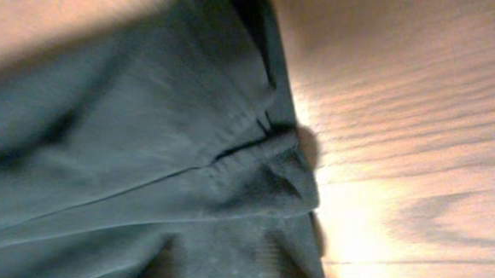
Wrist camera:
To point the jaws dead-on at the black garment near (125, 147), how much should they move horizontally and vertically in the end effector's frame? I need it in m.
left 0.054 metres; up 0.008 metres

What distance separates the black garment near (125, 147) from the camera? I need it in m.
0.158 metres

